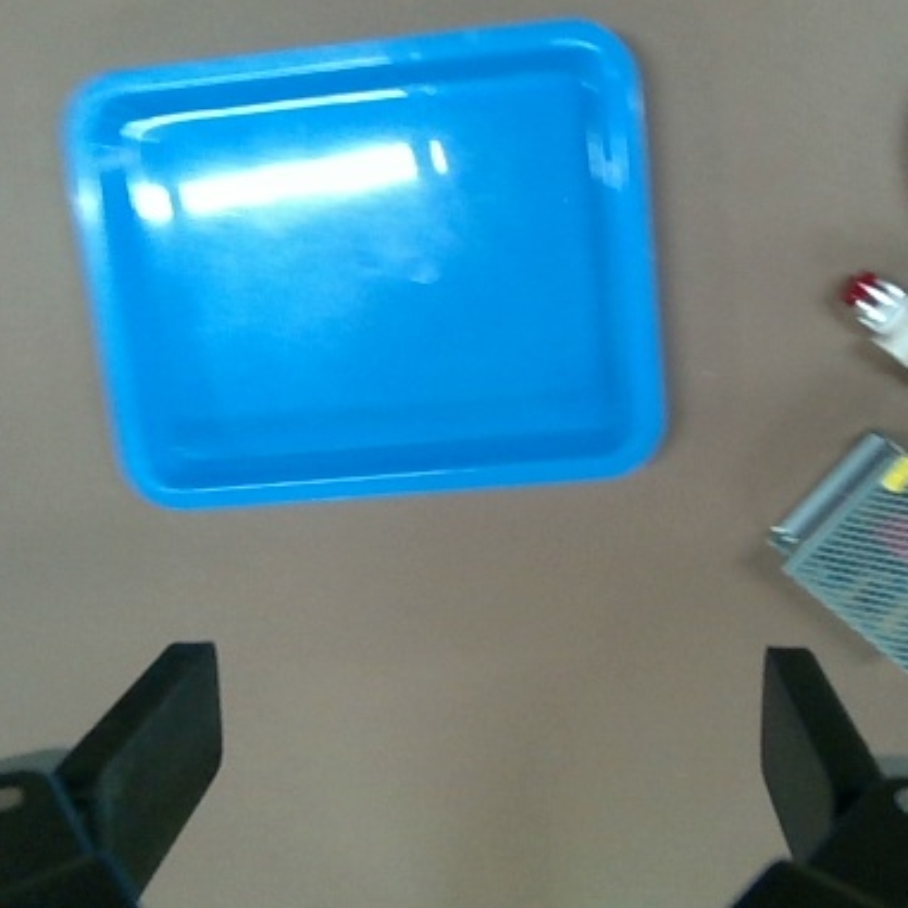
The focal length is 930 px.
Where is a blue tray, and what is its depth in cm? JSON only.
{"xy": [375, 258], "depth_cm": 56.7}
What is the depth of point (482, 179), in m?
0.56
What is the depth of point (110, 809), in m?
0.12
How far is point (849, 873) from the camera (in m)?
0.09
